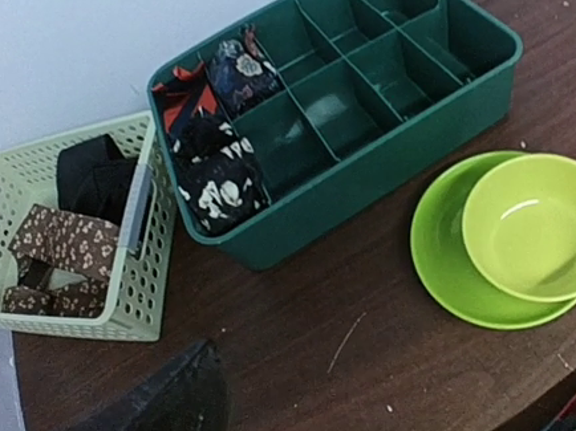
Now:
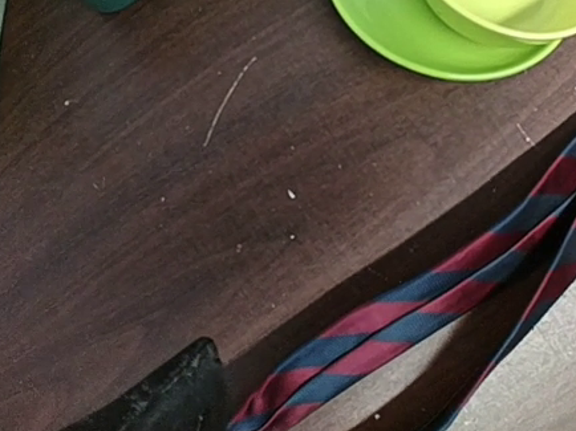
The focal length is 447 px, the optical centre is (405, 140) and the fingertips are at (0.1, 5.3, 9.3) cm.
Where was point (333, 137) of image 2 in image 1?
[421, 369]
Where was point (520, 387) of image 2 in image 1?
out of view
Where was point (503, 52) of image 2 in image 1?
[544, 303]
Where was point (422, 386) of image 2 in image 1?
out of view
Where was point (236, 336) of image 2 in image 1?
out of view
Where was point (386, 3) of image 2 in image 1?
[457, 273]
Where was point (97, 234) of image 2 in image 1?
[243, 423]
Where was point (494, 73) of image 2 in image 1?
[537, 321]
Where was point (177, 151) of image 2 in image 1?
[307, 374]
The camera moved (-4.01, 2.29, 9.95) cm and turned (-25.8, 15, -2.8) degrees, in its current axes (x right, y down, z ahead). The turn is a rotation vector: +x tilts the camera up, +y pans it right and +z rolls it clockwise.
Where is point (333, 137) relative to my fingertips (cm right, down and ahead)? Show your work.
Same point in image 1: (421, 369)
Lens distortion: significant, but it mostly cancels in the depth
Corrected for the turn = (421, 369) rotated by (25.8, -15, 2.8) degrees = (300, 150)
Shift in x = 300 - 333 = -33 px
Pixels from centre = 300 - 405 = -105 px
Depth = (focal length * move right - pixels from centre * move ahead) / shift = (447 * (-4.01) - (-105) * 9.95) / (-33) = (-1792.47 - (-1044.75)) / (-33) = -747.72 / (-33) = 22.7 cm
Right of the camera = (x - centre x) * depth / focal length = (333 - 405) * 22.7 / 447 = -3.7 cm
Down from the camera = (y - centre y) * depth / focal length = (137 - 140) * 22.7 / 447 = -0.2 cm
Offset = (right, down, depth) - fingertips = (-3.7, -0.2, 22.7) - (0.1, 5.3, 9.3) = (-3.8, -5.5, 13.4) cm
Would closing now pinch that exact spot? no
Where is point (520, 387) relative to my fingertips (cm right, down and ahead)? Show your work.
Same point in image 1: out of view, so can't triangulate
Depth: about 21.5 cm
Right of the camera: about 6.3 cm
Down from the camera: about 13.6 cm
Offset = (right, down, depth) - fingertips = (6.3, 13.6, 21.5) - (0.1, 5.3, 9.3) = (6.2, 8.3, 12.2) cm
Would closing now pinch that exact spot? no
